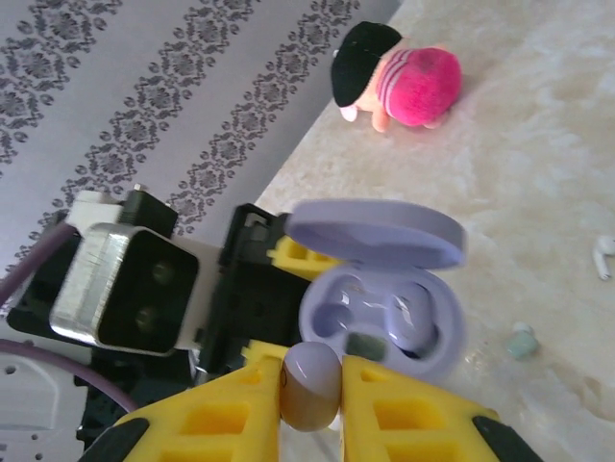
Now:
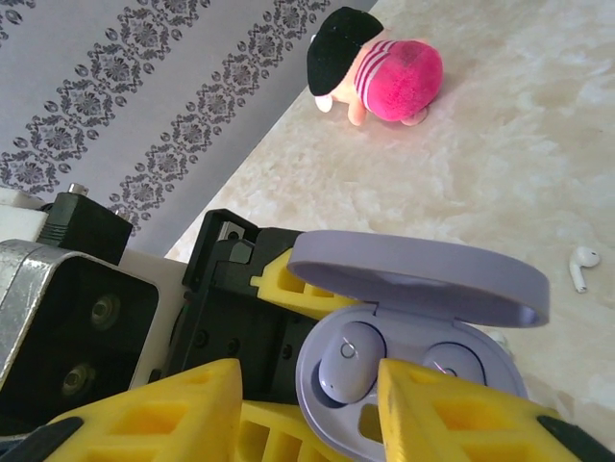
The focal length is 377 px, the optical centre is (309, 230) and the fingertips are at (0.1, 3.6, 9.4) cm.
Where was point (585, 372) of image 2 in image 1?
[612, 359]
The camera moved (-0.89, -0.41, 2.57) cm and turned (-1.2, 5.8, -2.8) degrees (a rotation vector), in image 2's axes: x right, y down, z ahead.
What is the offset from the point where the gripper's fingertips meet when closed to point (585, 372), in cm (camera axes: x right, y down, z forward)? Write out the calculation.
In image 1: (612, 359)
Lens distortion: small
Without the rotation = (612, 359) rotated by (1.2, -5.8, 2.8) degrees = (546, 354)
Shift in x = 546 − 585 = -39 px
Pixels from centre = 546 − 309 = 237 px
Depth = (focal length × move right − pixels from centre × move ahead) / shift = (377 × (-0.89) − 237 × 2.57) / (-39) = (-335.53 − 609.09) / (-39) = -944.62 / (-39) = 24.2 cm
Right of the camera ≈ 18.0 cm
Down from the camera ≈ 9.2 cm
Offset = (right, down, depth) − fingertips = (18.0, 9.2, 24.2) − (0.1, 3.6, 9.4) = (17.9, 5.6, 14.8) cm
Would the fingertips close on that exact spot? no
